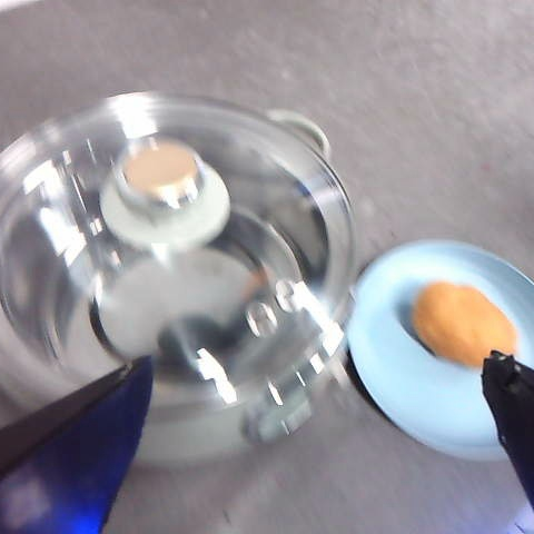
The light-blue plate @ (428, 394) sits 0.315 metres from the gripper's fingertips.
